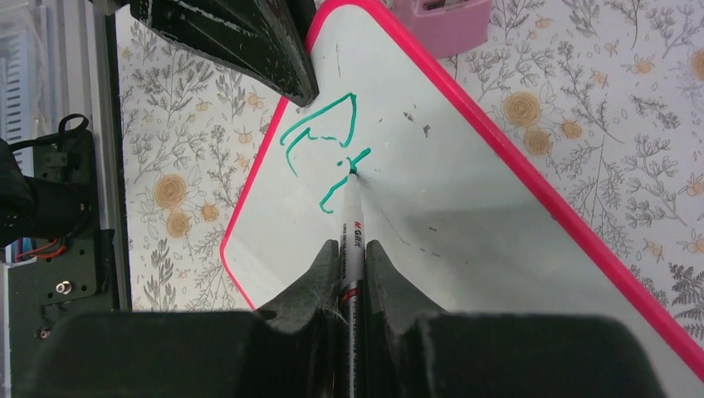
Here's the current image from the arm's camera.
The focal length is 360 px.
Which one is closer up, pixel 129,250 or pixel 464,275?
pixel 464,275
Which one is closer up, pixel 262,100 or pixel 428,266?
pixel 428,266
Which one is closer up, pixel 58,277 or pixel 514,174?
pixel 514,174
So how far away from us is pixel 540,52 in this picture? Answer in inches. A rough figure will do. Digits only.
16
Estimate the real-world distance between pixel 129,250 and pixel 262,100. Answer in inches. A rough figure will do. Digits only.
9
